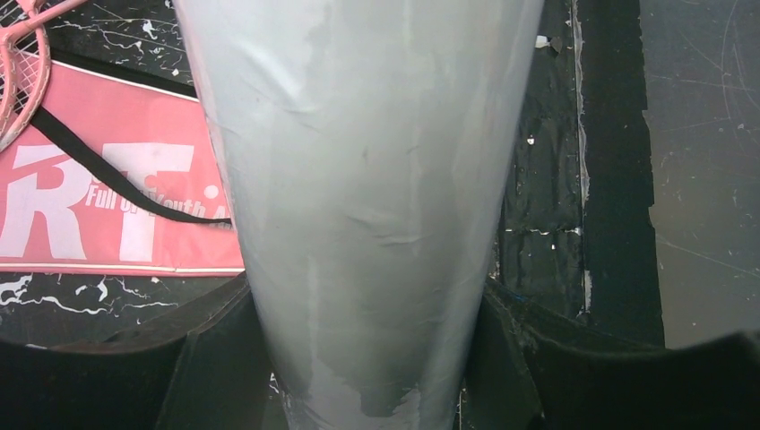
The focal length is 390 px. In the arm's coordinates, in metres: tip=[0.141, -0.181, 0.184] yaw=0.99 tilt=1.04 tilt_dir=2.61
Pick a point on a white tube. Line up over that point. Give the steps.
White tube: at (367, 198)
Going straight down, the gripper lands at: (367, 264)
Gap right in the picture ~ 0.008 m
Gap up in the picture ~ 0.008 m
Picture right, in the arm's axes = (cos(yaw), sin(yaw)) = (cos(0.99), sin(0.99)) = (0.549, 0.836)
Picture up, in the arm's axes = (-sin(yaw), cos(yaw)) = (-0.836, 0.549)
Move = gap right * picture right + gap up * picture up = 0.008 * (0.549, 0.836) + 0.008 * (-0.836, 0.549) = (-0.002, 0.011) m
Target = tip + move = (0.141, -0.181) + (-0.002, 0.011) = (0.139, -0.170) m
Length of the move = sqrt((-0.002)**2 + 0.011**2) = 0.011 m
Lined up before moving (within 0.02 m)? 0.011 < 0.02, so yes
